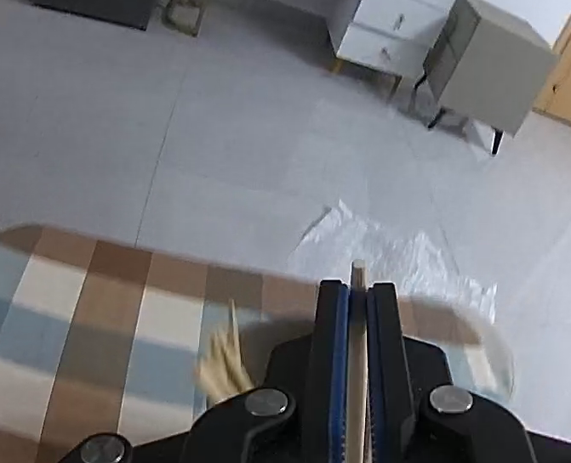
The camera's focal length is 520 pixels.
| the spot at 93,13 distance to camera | 1631mm |
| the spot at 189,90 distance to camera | 1520mm |
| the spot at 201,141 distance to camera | 1364mm |
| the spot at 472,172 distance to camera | 1752mm |
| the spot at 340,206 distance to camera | 1317mm |
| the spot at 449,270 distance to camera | 1277mm |
